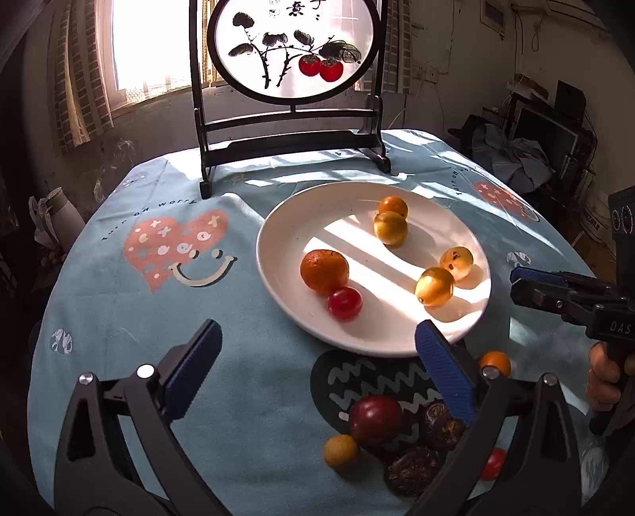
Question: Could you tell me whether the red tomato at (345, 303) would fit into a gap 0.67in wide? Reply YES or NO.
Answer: NO

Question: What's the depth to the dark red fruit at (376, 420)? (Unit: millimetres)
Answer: 126mm or so.

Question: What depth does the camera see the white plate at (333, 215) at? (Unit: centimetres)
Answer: Somewhere near 32.2cm.

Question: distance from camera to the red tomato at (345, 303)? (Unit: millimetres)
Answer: 198mm from the camera.

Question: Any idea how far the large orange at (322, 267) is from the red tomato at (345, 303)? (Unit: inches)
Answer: Roughly 1.5in in a straight line.

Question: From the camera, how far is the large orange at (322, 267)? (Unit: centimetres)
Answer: Roughly 21.2cm.

